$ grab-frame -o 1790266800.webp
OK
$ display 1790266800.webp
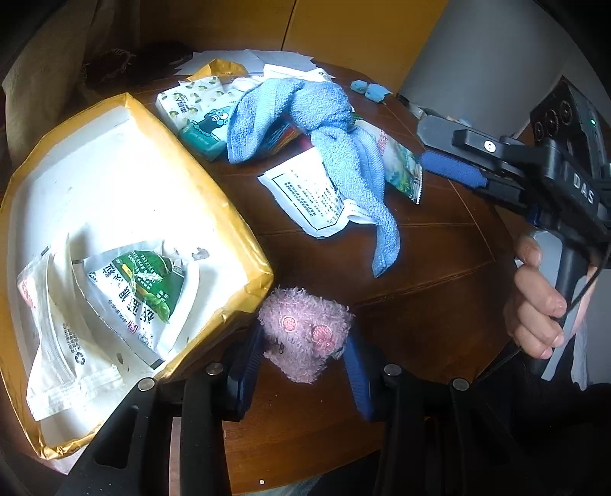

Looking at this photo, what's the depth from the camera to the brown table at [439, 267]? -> Roughly 8.1 inches
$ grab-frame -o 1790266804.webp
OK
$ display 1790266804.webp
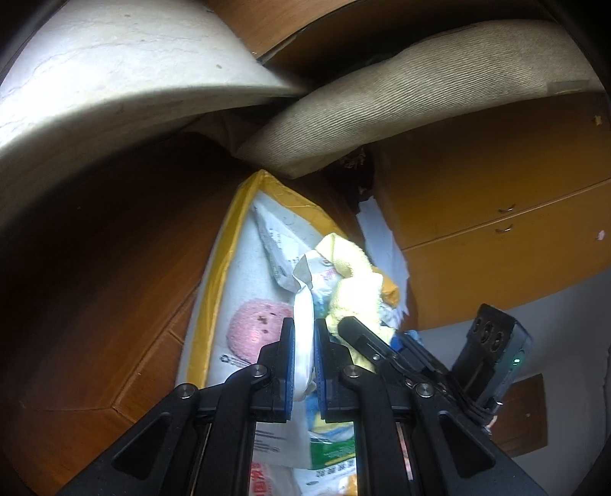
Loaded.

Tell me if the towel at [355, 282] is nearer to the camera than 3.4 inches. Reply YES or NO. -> NO
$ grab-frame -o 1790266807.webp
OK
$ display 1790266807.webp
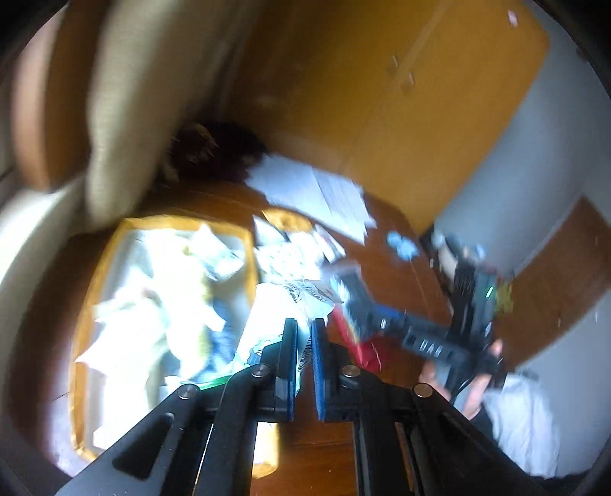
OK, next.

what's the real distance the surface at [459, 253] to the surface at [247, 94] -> Roughly 51.0 inches
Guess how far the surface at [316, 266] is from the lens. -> Roughly 14.2 inches
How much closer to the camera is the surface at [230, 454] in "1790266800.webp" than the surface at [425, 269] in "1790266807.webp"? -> 19.0 inches
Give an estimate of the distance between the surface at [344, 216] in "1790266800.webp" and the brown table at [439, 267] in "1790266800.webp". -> Roughly 4.7 inches
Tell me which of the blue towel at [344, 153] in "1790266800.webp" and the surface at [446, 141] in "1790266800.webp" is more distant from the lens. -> The blue towel at [344, 153] in "1790266800.webp"
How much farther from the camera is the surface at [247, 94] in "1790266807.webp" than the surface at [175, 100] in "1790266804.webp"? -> 17.0 inches
